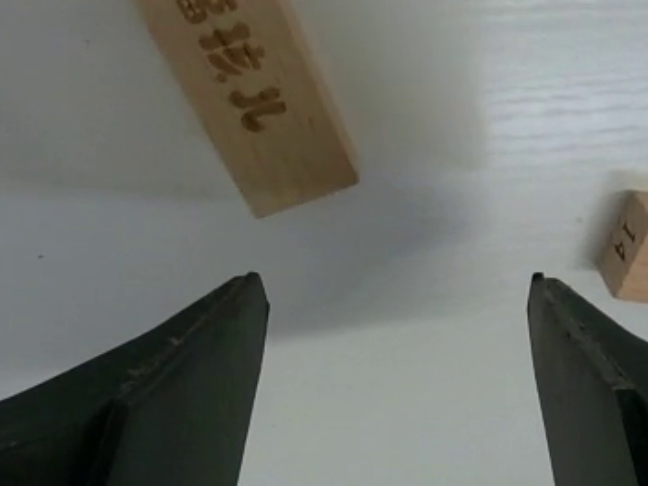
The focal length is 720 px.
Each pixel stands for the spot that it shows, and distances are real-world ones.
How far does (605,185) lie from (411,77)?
0.189 feet

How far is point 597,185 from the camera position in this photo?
6.72 inches

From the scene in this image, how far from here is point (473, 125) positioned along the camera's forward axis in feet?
0.530

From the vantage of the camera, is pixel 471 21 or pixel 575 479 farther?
pixel 471 21

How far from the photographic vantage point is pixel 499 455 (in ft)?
0.749

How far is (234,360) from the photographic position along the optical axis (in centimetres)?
12.9

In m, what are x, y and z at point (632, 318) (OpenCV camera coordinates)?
(0.088, 0.022, 0.195)

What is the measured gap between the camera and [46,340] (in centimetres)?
19.8

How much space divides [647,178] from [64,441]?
0.482 feet

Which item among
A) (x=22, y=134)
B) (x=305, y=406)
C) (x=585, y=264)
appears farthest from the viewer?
(x=305, y=406)

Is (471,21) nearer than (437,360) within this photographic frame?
Yes

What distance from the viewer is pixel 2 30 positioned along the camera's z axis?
15.0 centimetres

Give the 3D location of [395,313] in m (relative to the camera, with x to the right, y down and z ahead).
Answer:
(0.020, 0.019, 0.194)

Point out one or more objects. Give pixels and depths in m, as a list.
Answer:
- engraved block (207, 11): 0.134 m

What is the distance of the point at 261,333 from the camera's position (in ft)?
0.495

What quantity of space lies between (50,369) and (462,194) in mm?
120

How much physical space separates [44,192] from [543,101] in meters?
0.116

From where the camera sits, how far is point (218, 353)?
4.70 inches
